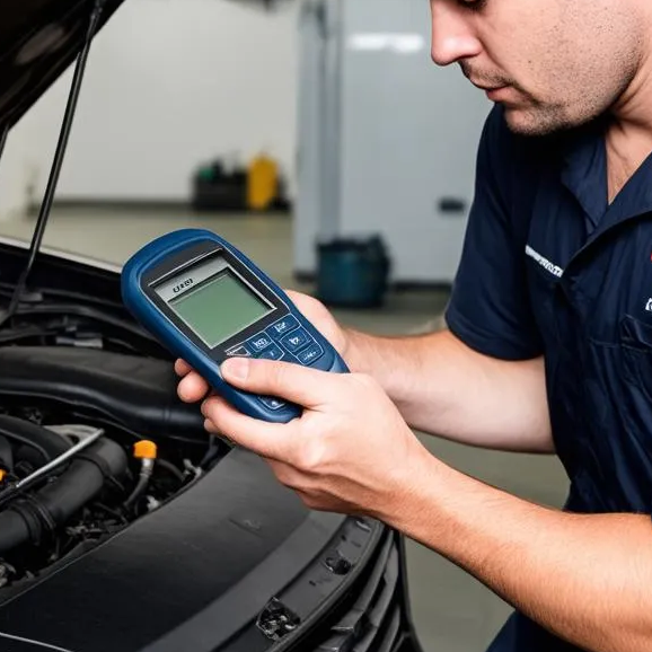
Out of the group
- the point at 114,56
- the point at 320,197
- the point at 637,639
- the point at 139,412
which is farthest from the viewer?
the point at 114,56

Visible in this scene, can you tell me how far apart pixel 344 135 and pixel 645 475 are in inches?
241

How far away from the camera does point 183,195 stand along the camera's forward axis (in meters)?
11.4

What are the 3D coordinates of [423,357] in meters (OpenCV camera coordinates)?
(0.12, 0.04, 1.57)

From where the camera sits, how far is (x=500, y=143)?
150 centimetres

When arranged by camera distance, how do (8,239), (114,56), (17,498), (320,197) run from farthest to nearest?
(114,56) > (320,197) > (8,239) > (17,498)

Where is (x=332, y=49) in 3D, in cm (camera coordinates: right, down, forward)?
(3, -152, 720)

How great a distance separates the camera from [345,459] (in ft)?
3.69

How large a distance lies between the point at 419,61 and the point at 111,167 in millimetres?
4932

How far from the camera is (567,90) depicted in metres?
1.16

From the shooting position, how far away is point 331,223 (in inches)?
293

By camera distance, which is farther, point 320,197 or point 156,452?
point 320,197

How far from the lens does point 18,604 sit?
1406mm

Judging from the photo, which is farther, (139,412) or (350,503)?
(139,412)

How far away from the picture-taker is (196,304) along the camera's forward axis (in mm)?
1246

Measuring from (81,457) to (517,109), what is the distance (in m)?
0.93

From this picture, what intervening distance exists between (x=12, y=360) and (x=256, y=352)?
101 cm

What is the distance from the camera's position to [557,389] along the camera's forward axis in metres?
1.39

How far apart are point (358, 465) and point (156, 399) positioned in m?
0.95

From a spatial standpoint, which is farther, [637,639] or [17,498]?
[17,498]

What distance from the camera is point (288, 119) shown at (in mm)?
11342

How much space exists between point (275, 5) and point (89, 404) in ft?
31.9

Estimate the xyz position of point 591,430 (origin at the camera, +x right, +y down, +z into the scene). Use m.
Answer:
(0.26, 0.10, 1.32)
